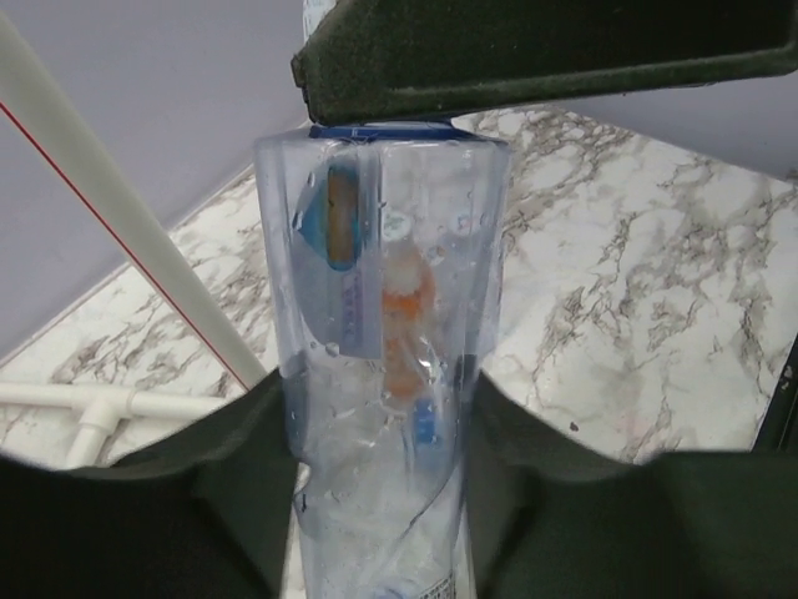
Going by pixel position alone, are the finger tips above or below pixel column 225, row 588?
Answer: above
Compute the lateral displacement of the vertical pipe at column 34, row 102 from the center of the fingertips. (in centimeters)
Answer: 13.9 cm left
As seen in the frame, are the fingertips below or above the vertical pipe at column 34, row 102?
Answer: below
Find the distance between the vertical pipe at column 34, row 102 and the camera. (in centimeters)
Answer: 19.1 cm
